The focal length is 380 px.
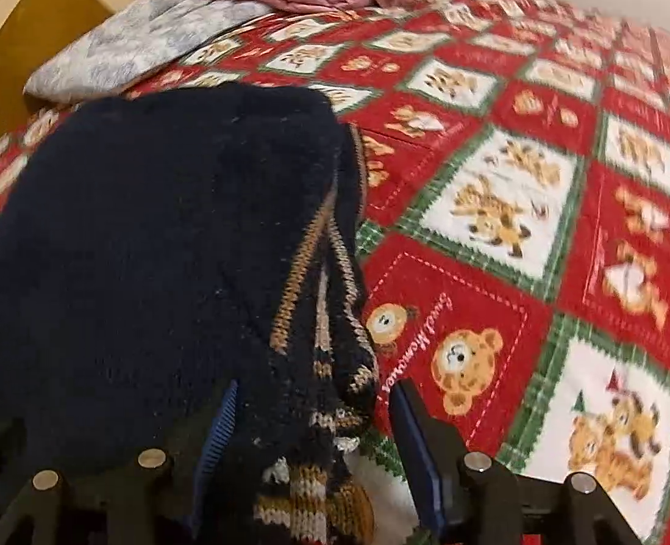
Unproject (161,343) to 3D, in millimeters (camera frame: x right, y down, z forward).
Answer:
(-70, 29, 139)

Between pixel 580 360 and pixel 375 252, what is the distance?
11.4 cm

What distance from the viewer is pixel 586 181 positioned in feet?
0.708

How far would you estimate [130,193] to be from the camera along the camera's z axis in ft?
0.562

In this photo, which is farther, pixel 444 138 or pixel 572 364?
pixel 444 138

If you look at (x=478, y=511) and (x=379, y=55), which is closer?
(x=478, y=511)

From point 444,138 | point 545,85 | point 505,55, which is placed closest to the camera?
point 444,138

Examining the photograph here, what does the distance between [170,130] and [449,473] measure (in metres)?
0.205

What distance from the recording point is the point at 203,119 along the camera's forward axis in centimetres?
18.8

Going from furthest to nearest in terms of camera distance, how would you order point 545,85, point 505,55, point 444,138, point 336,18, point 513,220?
point 336,18 > point 505,55 > point 545,85 > point 444,138 > point 513,220

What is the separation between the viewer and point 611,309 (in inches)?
5.94

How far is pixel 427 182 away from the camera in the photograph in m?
0.224

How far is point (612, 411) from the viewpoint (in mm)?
120

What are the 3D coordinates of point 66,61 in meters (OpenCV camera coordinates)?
(-0.461, -0.380, 0.453)

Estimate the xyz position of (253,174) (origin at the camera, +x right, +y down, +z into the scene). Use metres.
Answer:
(-0.036, -0.044, 0.163)

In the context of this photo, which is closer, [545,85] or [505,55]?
[545,85]

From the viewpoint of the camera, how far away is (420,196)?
21.6cm

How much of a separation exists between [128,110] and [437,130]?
22.2 cm

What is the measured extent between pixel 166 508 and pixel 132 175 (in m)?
0.165

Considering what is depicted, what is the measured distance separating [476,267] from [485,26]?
1.638ft

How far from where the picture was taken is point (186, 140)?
0.583 feet

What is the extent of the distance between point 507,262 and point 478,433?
0.090m

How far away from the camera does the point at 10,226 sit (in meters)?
0.161
